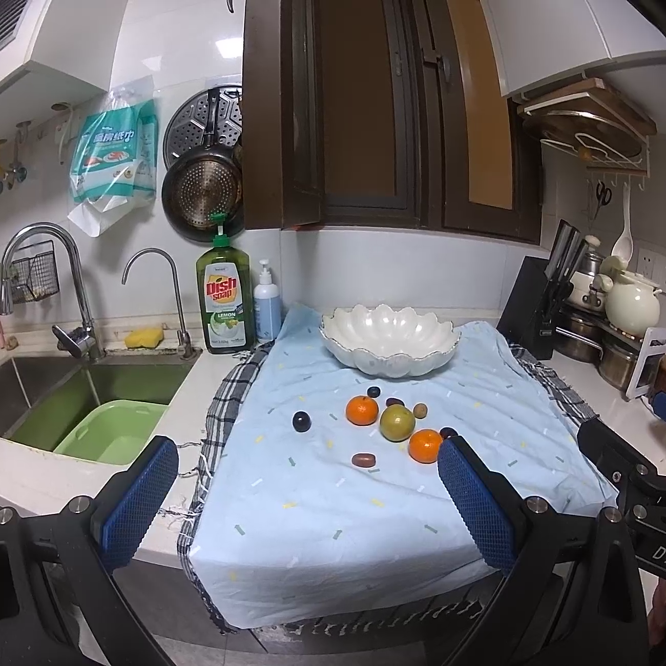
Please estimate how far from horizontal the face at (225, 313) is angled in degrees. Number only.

89

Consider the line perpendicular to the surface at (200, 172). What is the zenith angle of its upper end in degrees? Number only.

90

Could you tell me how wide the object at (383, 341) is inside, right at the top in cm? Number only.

27

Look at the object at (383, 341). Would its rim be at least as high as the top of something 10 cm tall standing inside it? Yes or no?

no

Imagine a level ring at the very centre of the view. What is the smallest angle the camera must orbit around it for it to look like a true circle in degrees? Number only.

69

